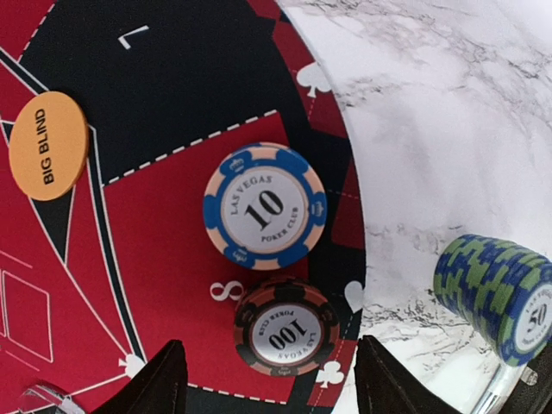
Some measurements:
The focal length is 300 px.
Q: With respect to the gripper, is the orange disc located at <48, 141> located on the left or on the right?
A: Hmm, left.
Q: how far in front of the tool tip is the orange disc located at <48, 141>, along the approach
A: Roughly 4.6 centimeters.
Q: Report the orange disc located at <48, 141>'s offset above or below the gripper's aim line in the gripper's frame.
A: Move the gripper 6.7 centimeters up.
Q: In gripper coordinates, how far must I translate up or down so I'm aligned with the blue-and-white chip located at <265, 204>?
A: You'd move 4.6 centimeters up.
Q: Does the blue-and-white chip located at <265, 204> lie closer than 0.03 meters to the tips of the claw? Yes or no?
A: No.
